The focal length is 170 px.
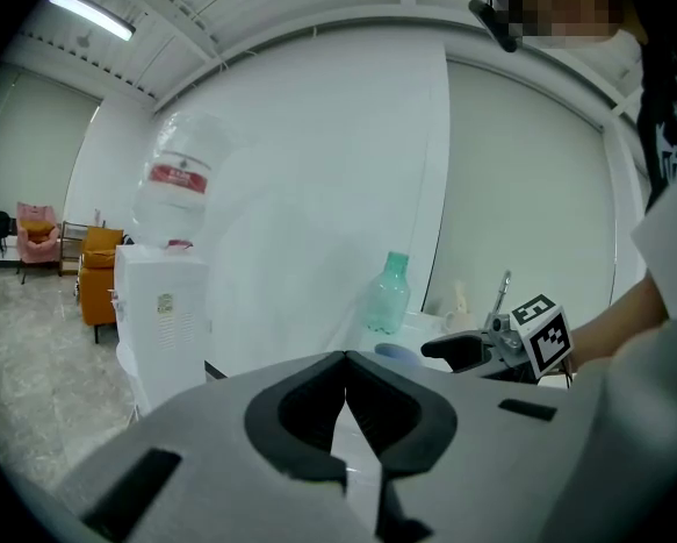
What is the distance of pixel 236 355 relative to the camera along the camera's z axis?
2.873ft

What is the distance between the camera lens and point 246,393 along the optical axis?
0.06 meters

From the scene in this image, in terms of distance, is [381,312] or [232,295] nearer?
[381,312]

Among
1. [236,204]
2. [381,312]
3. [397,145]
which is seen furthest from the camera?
[236,204]

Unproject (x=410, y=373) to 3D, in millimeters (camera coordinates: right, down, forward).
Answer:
(34, 49, 73)

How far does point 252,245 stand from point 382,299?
0.67 meters

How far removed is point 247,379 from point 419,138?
885 millimetres

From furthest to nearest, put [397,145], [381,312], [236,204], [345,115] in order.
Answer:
[236,204] > [345,115] > [397,145] > [381,312]

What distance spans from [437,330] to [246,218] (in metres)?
0.99

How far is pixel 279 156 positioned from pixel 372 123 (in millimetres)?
482

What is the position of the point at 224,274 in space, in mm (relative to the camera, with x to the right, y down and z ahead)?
(-631, 22, 881)

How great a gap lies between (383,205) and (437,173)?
25.5cm

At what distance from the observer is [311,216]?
0.72 m

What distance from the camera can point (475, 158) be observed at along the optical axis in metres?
0.65

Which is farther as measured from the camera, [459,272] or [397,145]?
[459,272]

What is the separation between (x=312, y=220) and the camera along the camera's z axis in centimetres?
72.4

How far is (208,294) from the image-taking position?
0.93m

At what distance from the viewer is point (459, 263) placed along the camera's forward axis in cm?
69.1

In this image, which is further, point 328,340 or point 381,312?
point 328,340

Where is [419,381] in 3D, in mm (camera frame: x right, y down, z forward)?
(34, 47, 63)

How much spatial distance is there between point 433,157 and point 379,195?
0.936 ft

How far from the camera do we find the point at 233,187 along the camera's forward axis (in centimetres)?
86.2

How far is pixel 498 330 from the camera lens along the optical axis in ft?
0.61
